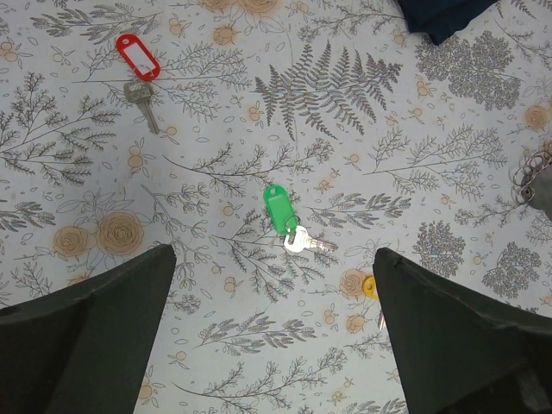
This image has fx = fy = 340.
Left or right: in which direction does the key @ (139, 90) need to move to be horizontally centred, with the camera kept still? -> right
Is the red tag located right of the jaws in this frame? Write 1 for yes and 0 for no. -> 0
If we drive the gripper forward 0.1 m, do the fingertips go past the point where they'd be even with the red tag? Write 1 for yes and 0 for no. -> 0
